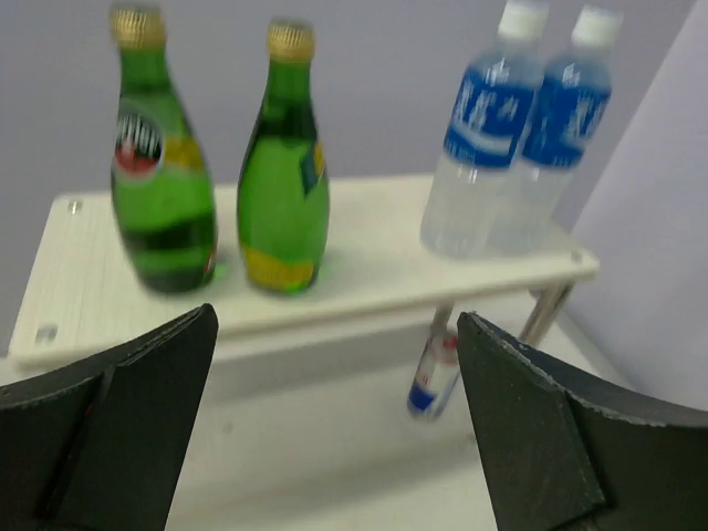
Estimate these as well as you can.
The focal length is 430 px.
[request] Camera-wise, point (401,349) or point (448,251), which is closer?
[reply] point (448,251)
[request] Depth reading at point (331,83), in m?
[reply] 0.553 metres
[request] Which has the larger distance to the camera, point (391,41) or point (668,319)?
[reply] point (668,319)
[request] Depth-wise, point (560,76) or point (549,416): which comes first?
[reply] point (549,416)
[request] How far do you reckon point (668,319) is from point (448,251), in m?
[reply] 0.573 metres
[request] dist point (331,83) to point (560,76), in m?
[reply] 0.300 metres
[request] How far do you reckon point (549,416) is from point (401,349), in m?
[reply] 0.614 metres
